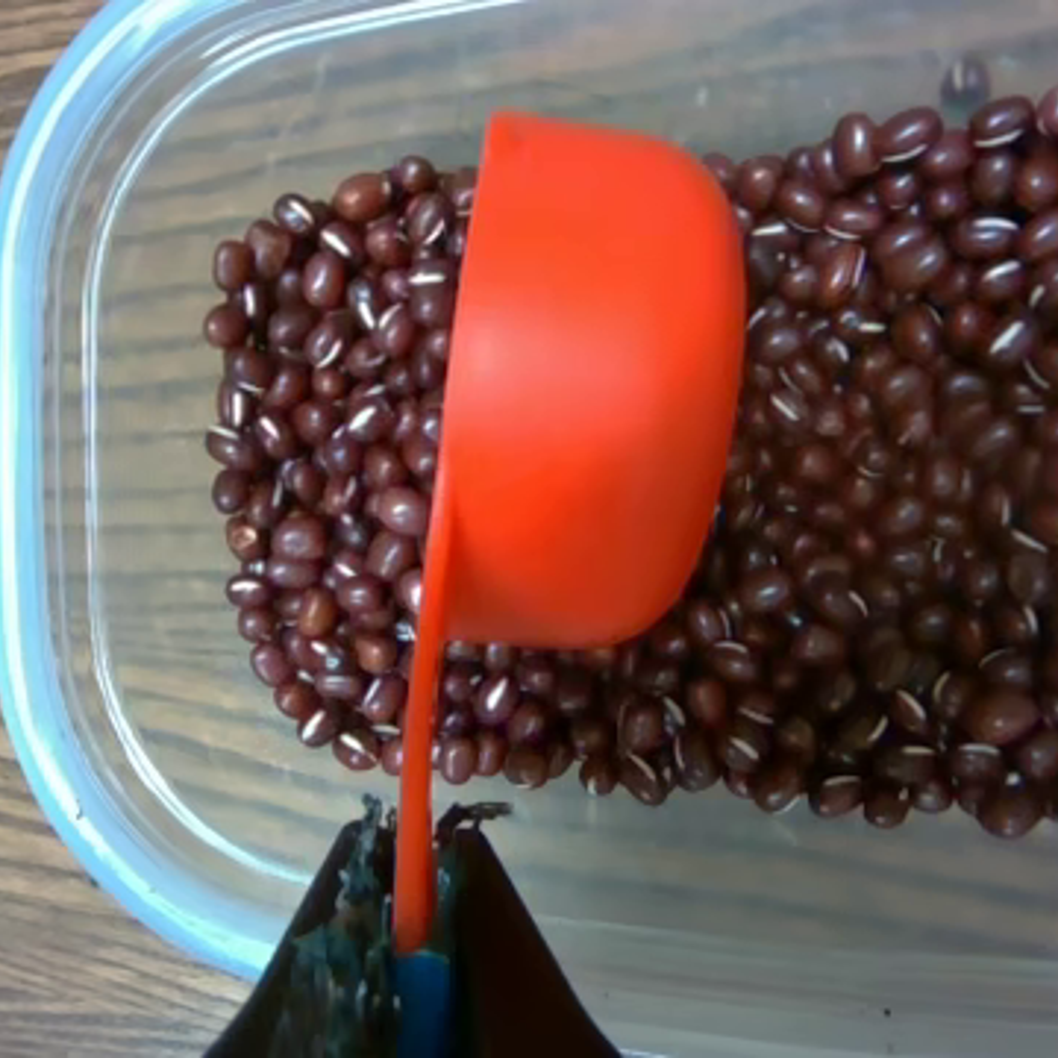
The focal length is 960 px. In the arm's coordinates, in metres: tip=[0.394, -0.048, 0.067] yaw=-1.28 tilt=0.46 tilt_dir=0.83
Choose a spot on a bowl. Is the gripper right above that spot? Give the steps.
Bowl: pixel (792, 936)
Going straight down, the gripper lands at: (512, 755)
Offset right in the picture ≈ 0.042 m
Offset up in the picture ≈ -0.035 m
Picture right, in the arm's axes = (cos(yaw), sin(yaw)) = (cos(-1.28), sin(-1.28)) = (0.287, -0.958)
Picture up, in the arm's axes = (-sin(yaw), cos(yaw)) = (0.958, 0.287)
Move = offset right * picture right + offset up * picture up = 0.042 * (0.287, -0.958) + (-0.035) * (0.958, 0.287) = (-0.021, -0.050) m
Goal = tip + move = (0.394, -0.048) + (-0.021, -0.050) = (0.373, -0.098) m
Length of the move = sqrt((-0.021)^2 + (-0.050)^2) = 0.054 m
Lined up (within 0.02 m)? 0.054 >= 0.02, so no
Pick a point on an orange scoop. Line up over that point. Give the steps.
Orange scoop: pixel (598, 327)
Going straight down, the gripper lands at: (512, 755)
Offset right in the picture ≈ 0.015 m
Offset up in the picture ≈ 0.054 m
Picture right, in the arm's axes = (cos(yaw), sin(yaw)) = (cos(-1.28), sin(-1.28)) = (0.287, -0.958)
Picture up, in the arm's axes = (-sin(yaw), cos(yaw)) = (0.958, 0.287)
Move = offset right * picture right + offset up * picture up = 0.015 * (0.287, -0.958) + 0.054 * (0.958, 0.287) = (0.056, 0.001) m
Goal = tip + move = (0.394, -0.048) + (0.056, 0.001) = (0.450, -0.047) m
Length of the move = sqrt(0.056^2 + 0.001^2) = 0.056 m
Lined up to begin with (within 0.02 m)? 0.056 >= 0.02, so no
